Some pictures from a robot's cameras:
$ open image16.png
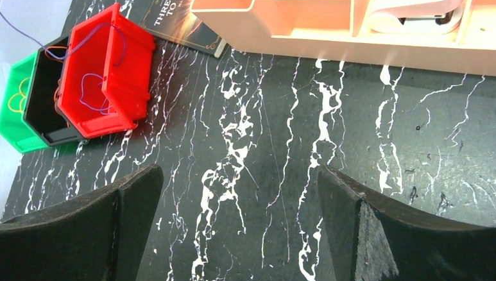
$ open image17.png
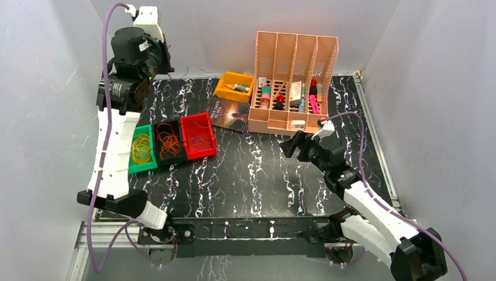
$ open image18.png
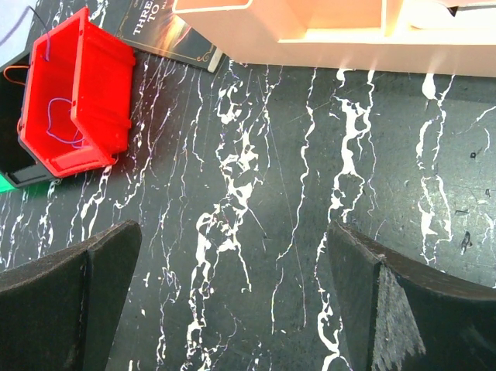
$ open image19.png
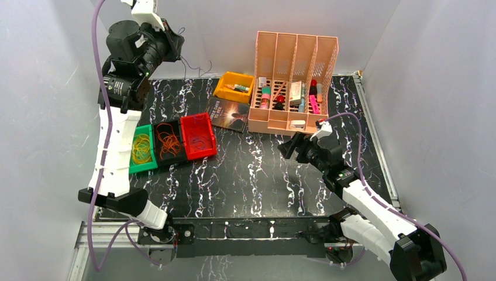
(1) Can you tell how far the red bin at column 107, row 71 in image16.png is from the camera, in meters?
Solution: About 0.375 metres
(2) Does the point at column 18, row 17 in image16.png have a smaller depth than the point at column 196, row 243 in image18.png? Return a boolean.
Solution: False
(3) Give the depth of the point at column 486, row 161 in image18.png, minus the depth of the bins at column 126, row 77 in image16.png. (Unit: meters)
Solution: -0.189 metres
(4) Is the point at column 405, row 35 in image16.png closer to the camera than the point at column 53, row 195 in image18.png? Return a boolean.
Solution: True
